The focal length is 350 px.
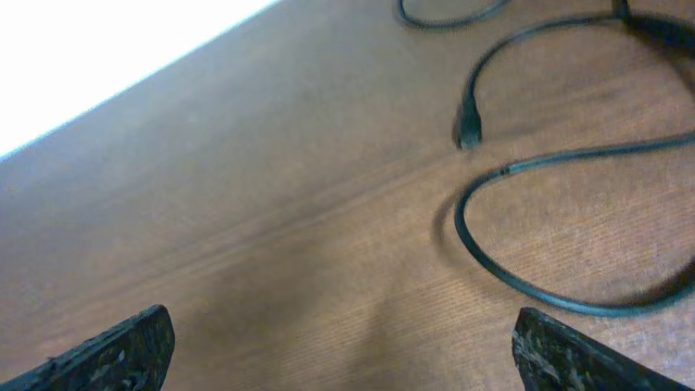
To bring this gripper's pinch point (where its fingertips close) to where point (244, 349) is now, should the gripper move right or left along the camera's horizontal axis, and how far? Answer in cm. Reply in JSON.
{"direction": "left", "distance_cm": 6.3}

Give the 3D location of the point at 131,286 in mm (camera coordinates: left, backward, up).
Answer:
(179, -294, -77)

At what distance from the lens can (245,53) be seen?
0.457 metres

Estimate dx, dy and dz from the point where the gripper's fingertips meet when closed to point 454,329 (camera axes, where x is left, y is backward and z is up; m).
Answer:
(-0.058, -0.088, -0.036)

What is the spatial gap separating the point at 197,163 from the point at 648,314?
36.1 centimetres

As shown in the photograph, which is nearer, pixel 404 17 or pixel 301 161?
pixel 301 161

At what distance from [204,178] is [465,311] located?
26.2 cm

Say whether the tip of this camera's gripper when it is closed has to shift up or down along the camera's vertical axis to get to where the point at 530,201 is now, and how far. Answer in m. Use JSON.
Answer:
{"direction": "up", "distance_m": 0.031}

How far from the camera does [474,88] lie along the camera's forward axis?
0.270m

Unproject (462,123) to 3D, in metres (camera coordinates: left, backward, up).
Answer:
(-0.082, -0.245, 0.050)

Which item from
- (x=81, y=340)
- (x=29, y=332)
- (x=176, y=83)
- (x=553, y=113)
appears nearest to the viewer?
(x=553, y=113)

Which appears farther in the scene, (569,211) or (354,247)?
(354,247)

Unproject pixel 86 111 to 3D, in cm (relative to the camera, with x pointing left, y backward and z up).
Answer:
(41.7, -56.4, 13.5)

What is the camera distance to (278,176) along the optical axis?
0.985ft

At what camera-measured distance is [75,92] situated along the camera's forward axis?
0.555 metres

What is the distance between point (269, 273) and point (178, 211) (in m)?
0.134

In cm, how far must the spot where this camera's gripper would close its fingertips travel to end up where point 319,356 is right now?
12.2

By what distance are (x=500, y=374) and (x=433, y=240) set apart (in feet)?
0.255

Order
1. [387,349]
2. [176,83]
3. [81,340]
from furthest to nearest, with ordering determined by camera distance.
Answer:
[176,83]
[81,340]
[387,349]

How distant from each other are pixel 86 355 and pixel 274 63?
395mm

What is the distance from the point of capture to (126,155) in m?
0.426

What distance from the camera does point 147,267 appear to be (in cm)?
30.0

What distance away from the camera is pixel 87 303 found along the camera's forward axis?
0.304 metres

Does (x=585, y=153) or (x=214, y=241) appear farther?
(x=214, y=241)

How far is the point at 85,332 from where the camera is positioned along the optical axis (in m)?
0.286

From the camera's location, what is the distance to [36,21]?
1.557ft

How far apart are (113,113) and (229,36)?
0.206 meters
